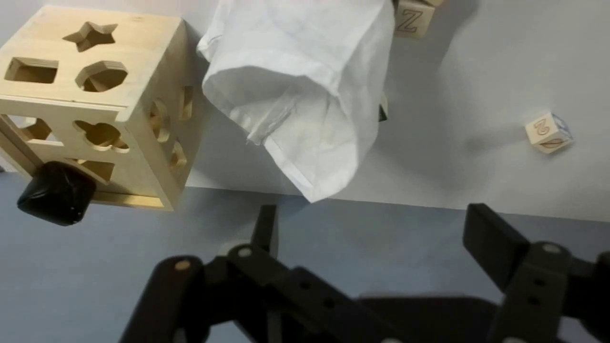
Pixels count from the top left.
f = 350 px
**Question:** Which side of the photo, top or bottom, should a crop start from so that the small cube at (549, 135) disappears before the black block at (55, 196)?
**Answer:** Top.

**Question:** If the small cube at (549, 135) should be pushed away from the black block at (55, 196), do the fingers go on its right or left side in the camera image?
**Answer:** Left.

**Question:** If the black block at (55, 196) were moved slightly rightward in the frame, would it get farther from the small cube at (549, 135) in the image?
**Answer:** No.

